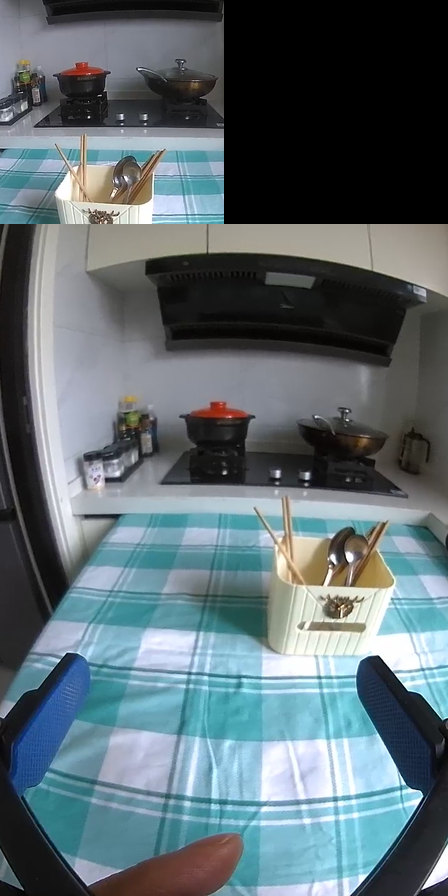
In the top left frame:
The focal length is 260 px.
| estimated depth of the bin at pixel [103, 220] | 0.399 m |
| camera depth of the wok at pixel [180, 83] | 0.916 m |
| the red-lidded pot at pixel [81, 81] camera distance | 1.028 m |
| object width the red-lidded pot at pixel [81, 81] | 0.207 m |
| camera-to-hob at pixel [135, 114] distance | 1.058 m |
